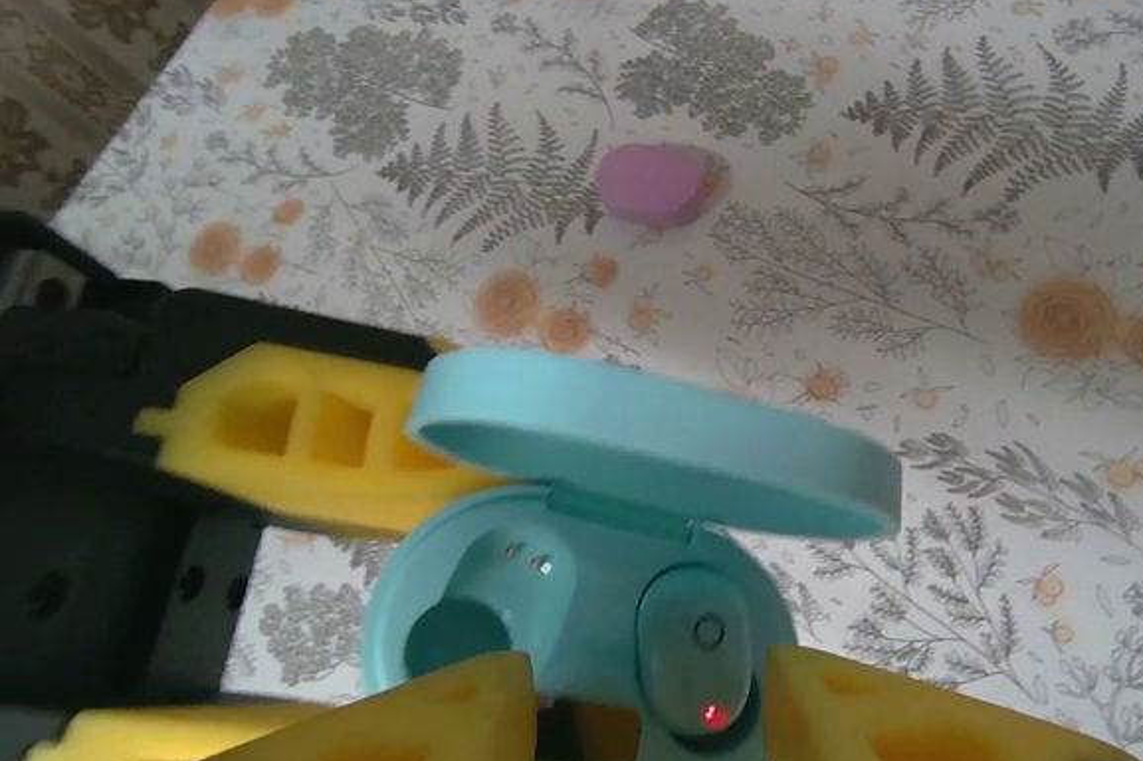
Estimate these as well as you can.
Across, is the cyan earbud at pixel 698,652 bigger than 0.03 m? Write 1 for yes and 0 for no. 0
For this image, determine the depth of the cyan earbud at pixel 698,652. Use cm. Around 10.1 cm.
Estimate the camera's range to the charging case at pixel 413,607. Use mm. 97 mm, roughly.
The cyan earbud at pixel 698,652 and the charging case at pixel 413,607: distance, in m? 0.037 m or so.
